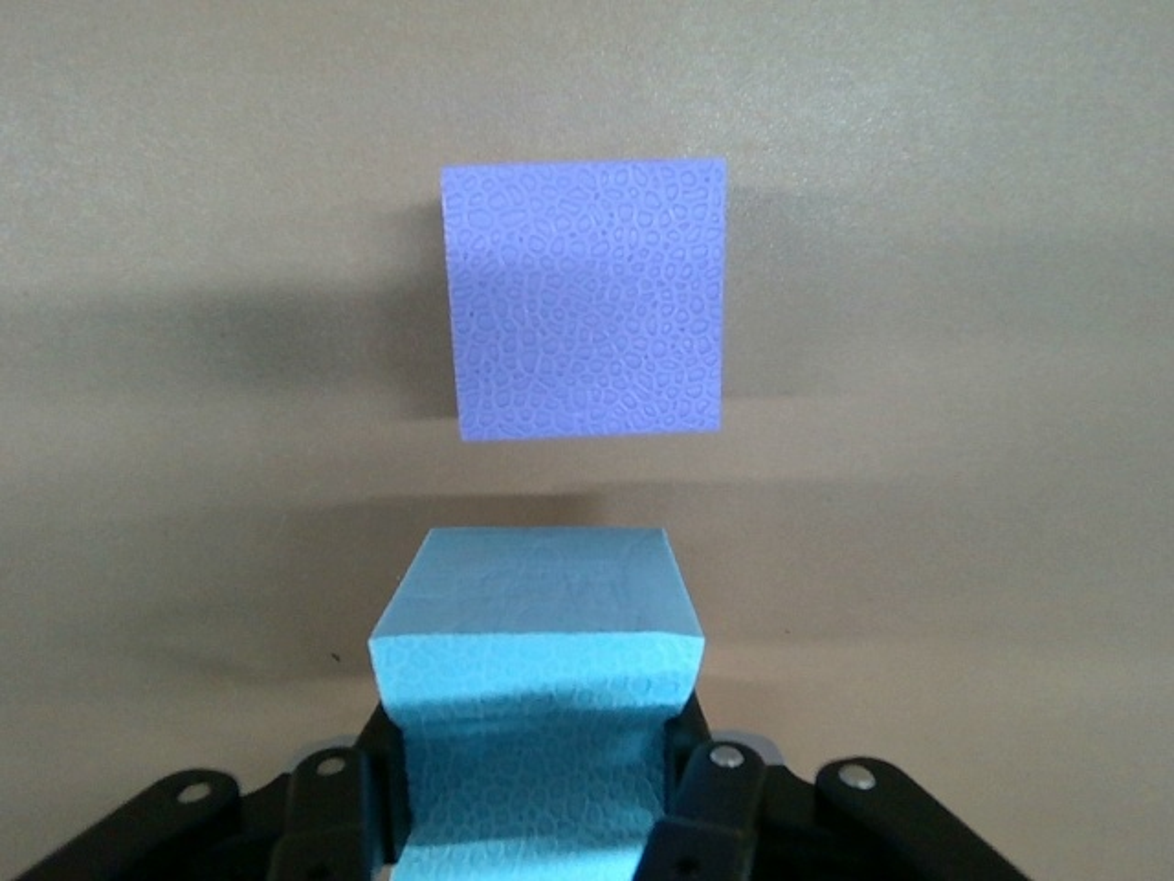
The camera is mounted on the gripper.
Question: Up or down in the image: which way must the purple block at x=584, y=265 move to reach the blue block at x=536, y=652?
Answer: Down

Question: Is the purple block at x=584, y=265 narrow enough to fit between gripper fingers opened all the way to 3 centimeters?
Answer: No

